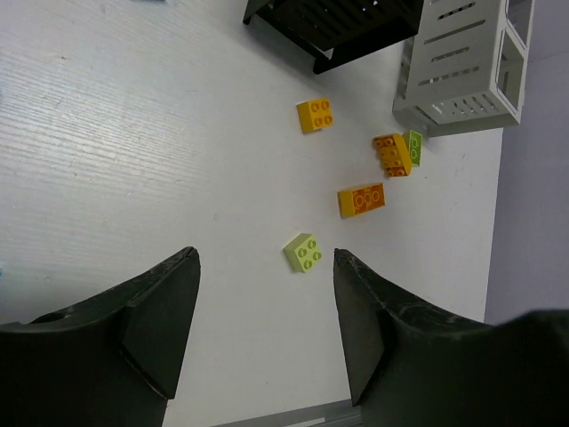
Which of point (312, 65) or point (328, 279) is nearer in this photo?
point (312, 65)

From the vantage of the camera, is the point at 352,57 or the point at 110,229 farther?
the point at 352,57

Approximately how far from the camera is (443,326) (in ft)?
0.222

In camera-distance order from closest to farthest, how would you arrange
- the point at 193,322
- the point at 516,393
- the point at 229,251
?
the point at 516,393, the point at 193,322, the point at 229,251

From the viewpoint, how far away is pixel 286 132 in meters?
0.384

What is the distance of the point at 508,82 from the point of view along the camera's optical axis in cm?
47.0

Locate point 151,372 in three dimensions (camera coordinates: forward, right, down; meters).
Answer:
(0.094, -0.034, 0.042)

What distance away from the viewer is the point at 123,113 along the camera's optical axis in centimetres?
28.1

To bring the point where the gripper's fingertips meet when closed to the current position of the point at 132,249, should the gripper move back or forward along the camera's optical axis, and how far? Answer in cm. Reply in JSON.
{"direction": "forward", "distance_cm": 13.9}

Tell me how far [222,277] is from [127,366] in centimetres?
26.4

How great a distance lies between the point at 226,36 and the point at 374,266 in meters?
0.342

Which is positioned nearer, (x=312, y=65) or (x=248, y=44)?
(x=248, y=44)

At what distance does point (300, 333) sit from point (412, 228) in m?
0.257

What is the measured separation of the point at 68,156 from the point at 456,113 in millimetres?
479

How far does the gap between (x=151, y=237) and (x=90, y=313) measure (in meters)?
0.230

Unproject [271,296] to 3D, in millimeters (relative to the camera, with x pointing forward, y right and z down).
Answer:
(379, -7, 87)

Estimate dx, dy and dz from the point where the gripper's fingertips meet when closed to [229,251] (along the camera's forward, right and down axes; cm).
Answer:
(19.6, -4.2, 1.7)

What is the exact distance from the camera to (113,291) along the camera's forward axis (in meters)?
0.095

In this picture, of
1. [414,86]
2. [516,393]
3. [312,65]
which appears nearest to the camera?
[516,393]

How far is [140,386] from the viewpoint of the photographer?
0.087m

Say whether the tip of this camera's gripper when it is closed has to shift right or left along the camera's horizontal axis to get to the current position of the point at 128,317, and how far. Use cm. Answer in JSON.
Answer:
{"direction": "left", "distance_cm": 2.9}

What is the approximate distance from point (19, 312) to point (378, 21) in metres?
0.373

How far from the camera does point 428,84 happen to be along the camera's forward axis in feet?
1.520

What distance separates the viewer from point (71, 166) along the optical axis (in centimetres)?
26.0

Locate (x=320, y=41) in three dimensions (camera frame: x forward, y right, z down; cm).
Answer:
(36.5, 4.5, -18.4)

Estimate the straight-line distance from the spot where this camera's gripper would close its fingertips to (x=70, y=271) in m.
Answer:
0.191

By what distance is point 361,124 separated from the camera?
1.510ft
